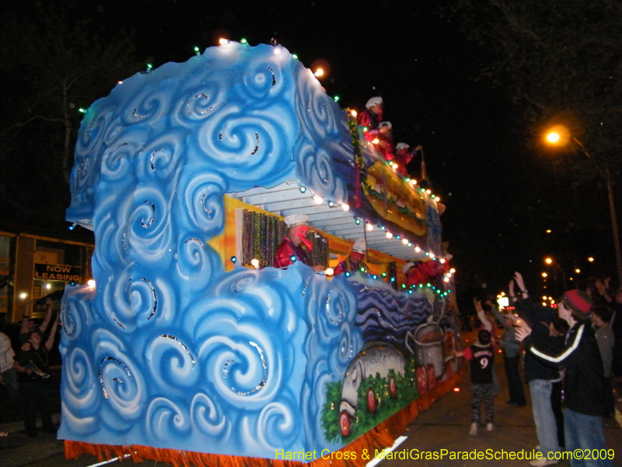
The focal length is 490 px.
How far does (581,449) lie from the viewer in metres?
4.36

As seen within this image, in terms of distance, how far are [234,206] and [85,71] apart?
34.5 ft

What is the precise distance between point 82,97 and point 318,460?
13343 mm

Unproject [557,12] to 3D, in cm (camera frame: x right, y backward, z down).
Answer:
(475, -953, -425)

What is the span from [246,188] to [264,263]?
4.60 ft

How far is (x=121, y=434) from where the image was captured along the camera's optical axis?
17.7 ft

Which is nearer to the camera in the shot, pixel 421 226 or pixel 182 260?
pixel 182 260

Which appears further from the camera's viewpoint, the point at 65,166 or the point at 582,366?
the point at 65,166

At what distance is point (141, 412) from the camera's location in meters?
5.32

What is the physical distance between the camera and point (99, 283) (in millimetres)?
5742

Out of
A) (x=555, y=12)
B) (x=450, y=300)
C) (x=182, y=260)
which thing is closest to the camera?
(x=182, y=260)

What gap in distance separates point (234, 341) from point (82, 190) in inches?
120

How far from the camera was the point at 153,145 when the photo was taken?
5.70 meters

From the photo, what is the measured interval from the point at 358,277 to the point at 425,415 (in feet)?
12.0

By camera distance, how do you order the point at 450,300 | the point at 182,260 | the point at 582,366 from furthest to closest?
the point at 450,300 > the point at 182,260 > the point at 582,366

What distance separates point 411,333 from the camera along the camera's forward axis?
26.3 feet

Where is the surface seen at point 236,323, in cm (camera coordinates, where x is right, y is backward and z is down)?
(-74, -491, 89)

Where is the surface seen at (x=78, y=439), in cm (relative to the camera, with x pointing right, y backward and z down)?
(-267, -567, 236)

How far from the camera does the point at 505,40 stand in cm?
1077

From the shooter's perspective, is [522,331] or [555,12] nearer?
[522,331]

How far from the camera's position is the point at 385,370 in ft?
21.7

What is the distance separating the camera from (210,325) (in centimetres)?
503

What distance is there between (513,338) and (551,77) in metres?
5.47
